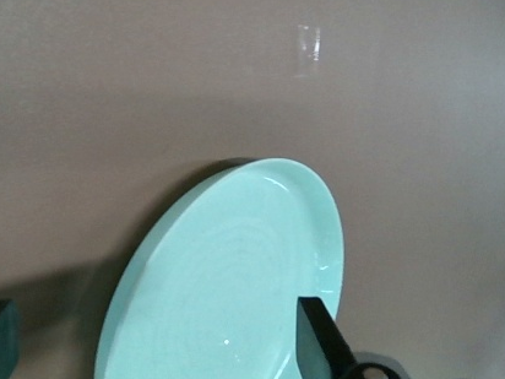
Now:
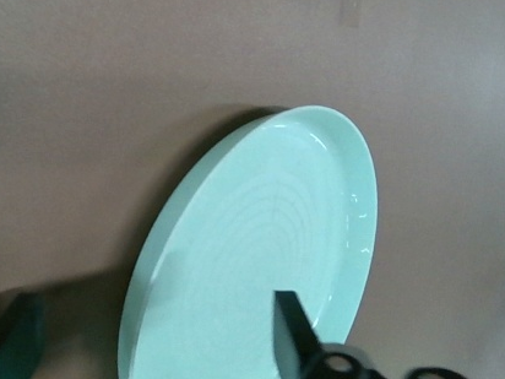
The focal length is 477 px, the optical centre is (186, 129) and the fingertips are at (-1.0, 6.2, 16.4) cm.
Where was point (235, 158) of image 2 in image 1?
[202, 208]
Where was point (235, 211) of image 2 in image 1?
[205, 253]
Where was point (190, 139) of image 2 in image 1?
[157, 194]
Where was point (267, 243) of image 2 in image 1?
[237, 280]
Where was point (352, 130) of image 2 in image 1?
[314, 179]
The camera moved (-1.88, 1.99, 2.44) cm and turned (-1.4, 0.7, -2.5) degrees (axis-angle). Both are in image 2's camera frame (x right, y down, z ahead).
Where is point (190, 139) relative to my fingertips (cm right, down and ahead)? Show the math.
Match in image 1: (157, 194)
Lens distortion: small
Without the rotation = (157, 194) rotated by (1.4, -0.7, 2.5) degrees = (149, 181)
Shift in y = 181 - 139 = 42 px
Pixels from centre = 181 - 129 = 52 px
Depth = (focal length · move down - pixels from centre · move ahead) / shift = (477 · 1.99 - 52 · 2.44) / 42 = (949.23 - 126.88) / 42 = 822.35 / 42 = 19.6 cm
Right of the camera = (x - centre x) · depth / focal length = (190 - 186) · 19.6 / 477 = 0.2 cm
Down from the camera = (y - centre y) · depth / focal length = (139 - 129) · 19.6 / 477 = 0.4 cm
From the fingertips = (right, down, depth) - fingertips = (0.2, 0.4, 19.6) - (-1.0, 6.2, 16.4) = (1.2, -5.8, 3.2) cm
Between the fingers? no
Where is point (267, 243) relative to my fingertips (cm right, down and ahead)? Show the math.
Match in image 1: (237, 280)
Lens distortion: small
Without the rotation = (237, 280) rotated by (1.4, -0.7, 2.5) degrees = (224, 269)
Shift in x = 224 - 267 = -43 px
Pixels from centre = 224 - 186 = 38 px
Depth = (focal length · move right - pixels from centre · move ahead) / shift = (477 · (-1.88) - 38 · 2.44) / (-43) = (-896.76 - 92.72) / (-43) = -989.48 / (-43) = 23.0 cm
Right of the camera = (x - centre x) · depth / focal length = (267 - 186) · 23.0 / 477 = 3.9 cm
Down from the camera = (y - centre y) · depth / focal length = (243 - 129) · 23.0 / 477 = 5.5 cm
From the fingertips = (right, down, depth) - fingertips = (3.9, 5.5, 23.0) - (-1.0, 6.2, 16.4) = (4.9, -0.7, 6.6) cm
Between the fingers? no
